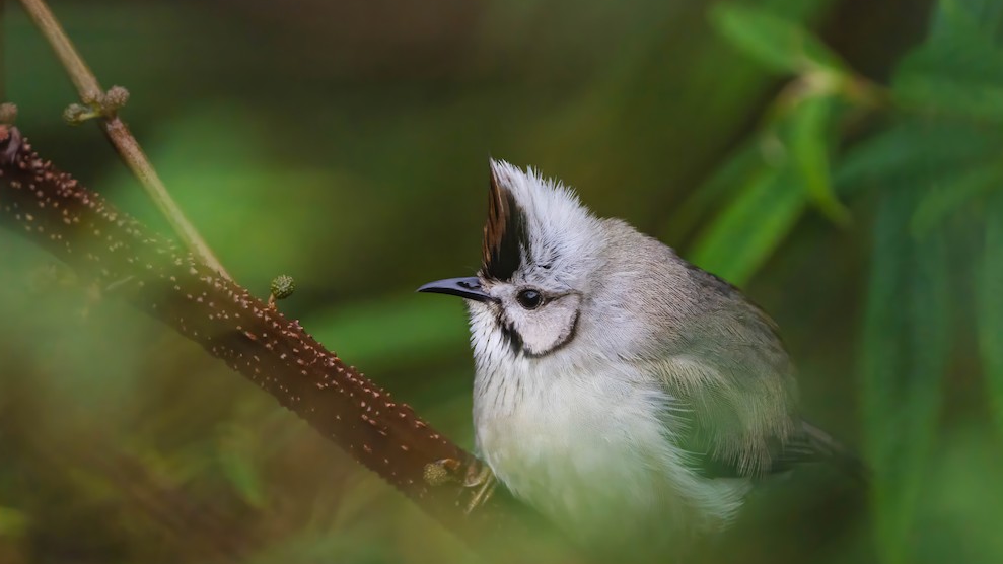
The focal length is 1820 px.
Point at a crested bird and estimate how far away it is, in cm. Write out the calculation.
Position in the image: (623, 380)
Endpoints: (491, 165), (732, 519)
Span in the image = √((732 − 491)² + (519 − 165)²) = 428 px
True span ≈ 8.5 cm
Distance = focal length × true span ÷ span in the image = 1820 × 8.5 ÷ 428 = 36.1 cm
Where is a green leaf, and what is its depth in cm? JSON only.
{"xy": [901, 367], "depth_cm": 36.6}
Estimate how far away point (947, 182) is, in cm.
37.8
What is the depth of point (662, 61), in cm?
48.6
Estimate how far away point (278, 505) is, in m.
0.423
